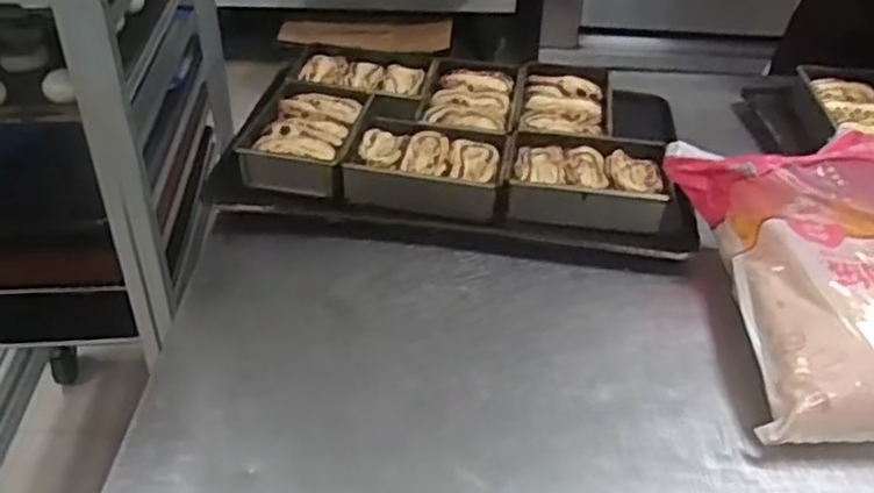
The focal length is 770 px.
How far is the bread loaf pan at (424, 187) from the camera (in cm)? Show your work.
Edges: (343, 163), (500, 187)
Physical size ≈ 20.1 cm
Size in the image = √((500 - 343)² + (187 - 163)²) = 159 px
Depth = focal length × physical size / size in the image = 770 × 20.1 / 159 = 97.3 cm
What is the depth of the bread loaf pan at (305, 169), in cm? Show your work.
Edges: (243, 184), (369, 95)
Physical size ≈ 20.1 cm
Size in the image = √((369 - 243)² + (184 - 95)²) = 154 px
Depth = focal length × physical size / size in the image = 770 × 20.1 / 154 = 100.5 cm
